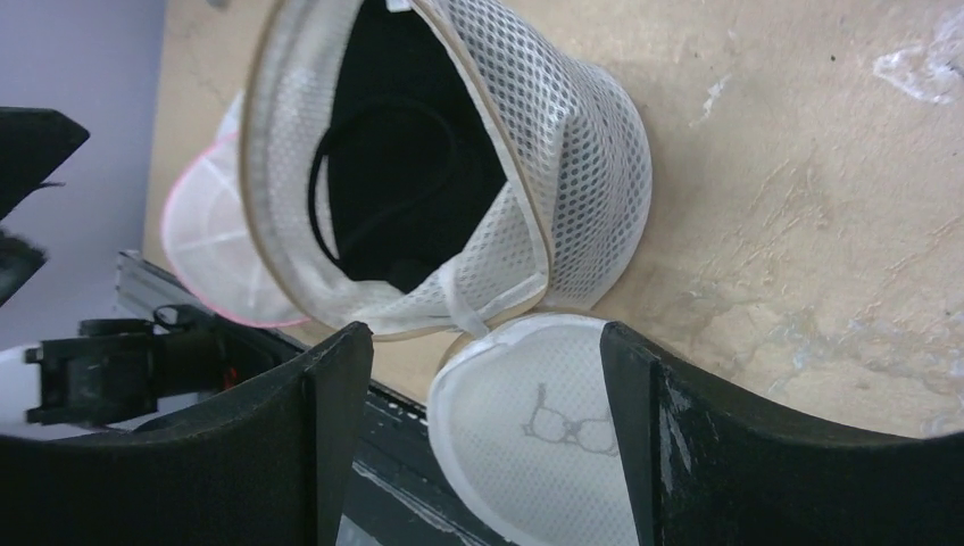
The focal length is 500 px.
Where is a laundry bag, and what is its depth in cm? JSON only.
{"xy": [447, 173], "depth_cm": 22.0}
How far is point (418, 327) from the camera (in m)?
0.245
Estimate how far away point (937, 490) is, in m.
0.042
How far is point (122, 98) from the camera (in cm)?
62.3
